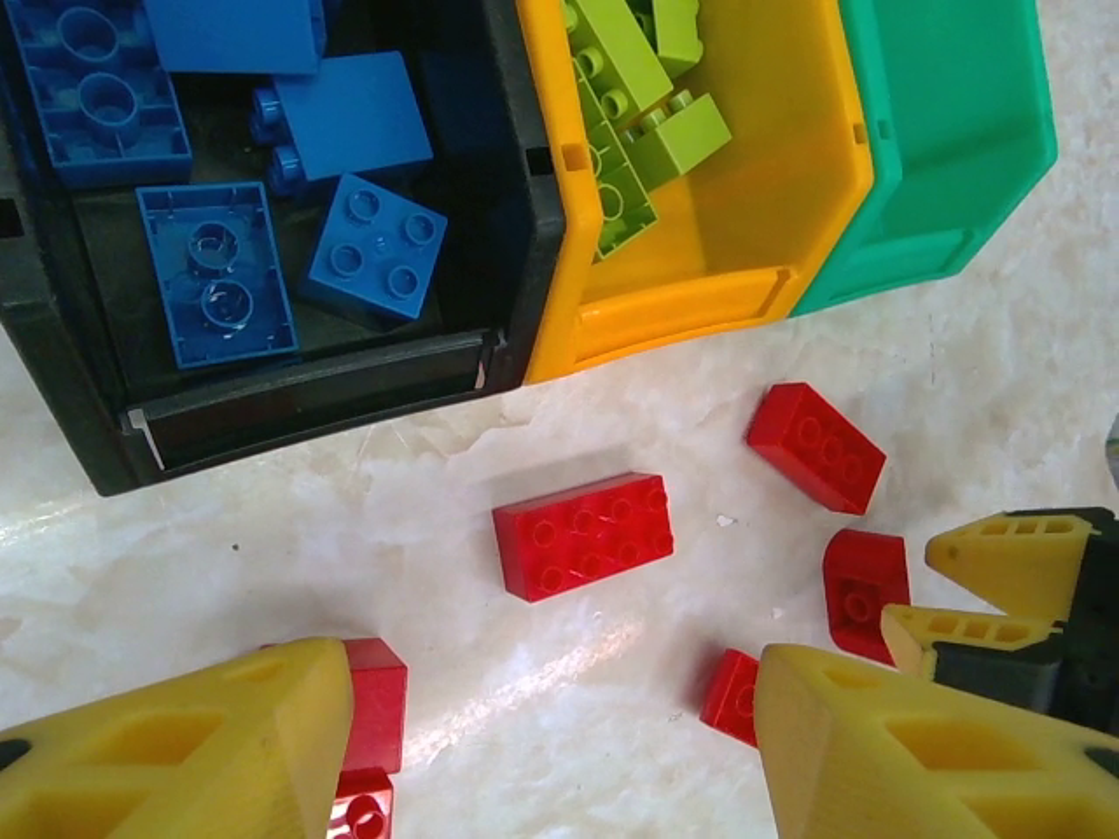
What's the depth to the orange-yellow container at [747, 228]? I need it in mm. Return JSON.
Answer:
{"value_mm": 269}
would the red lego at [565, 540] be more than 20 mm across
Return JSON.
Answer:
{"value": true}
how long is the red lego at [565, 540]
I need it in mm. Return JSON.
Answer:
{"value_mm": 66}
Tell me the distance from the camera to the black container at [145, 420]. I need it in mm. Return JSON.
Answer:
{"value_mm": 160}
